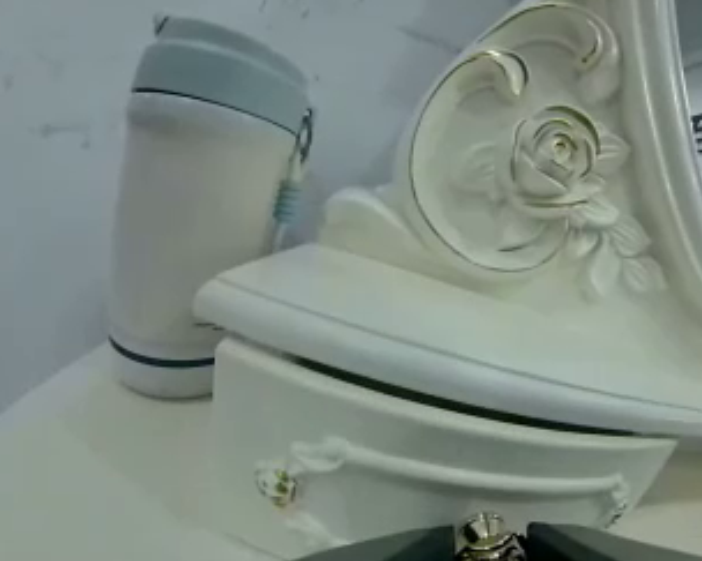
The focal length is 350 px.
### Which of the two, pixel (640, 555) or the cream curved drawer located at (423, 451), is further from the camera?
cream curved drawer located at (423, 451)

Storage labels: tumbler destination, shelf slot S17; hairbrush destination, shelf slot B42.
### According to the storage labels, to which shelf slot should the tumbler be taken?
Shelf slot S17

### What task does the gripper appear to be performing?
The gripper appears to be grasping the knob of the drawer in order to open or close it.

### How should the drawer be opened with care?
Grip its knob securely and pull it straight out slowly, so that the items nearby are not disturbed.

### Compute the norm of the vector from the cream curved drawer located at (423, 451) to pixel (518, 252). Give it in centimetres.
15.9

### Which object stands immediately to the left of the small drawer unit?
A white tumbler with a grey lid

